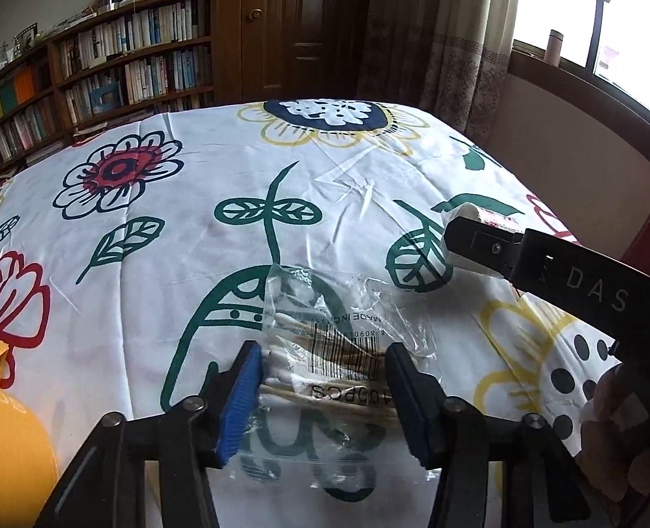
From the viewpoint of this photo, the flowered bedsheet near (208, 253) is 15.5 centimeters away.
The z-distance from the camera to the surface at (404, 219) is 19.7 centimeters.
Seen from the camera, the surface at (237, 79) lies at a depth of 126.2 centimeters.
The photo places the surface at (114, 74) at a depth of 85.5 centimeters.
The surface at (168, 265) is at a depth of 14.7 centimeters.
